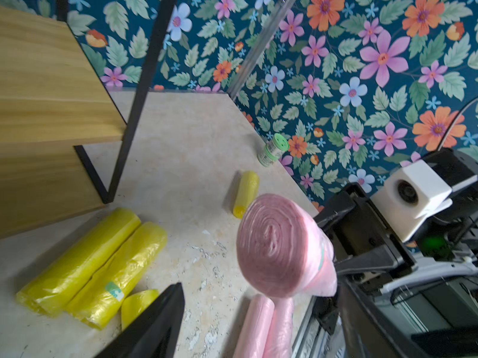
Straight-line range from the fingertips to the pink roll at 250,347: 33.1 centimeters.
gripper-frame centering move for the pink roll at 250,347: Left: 2.6 centimeters and down: 30.7 centimeters.
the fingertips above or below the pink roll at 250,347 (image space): Above.
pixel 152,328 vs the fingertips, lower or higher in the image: Lower.
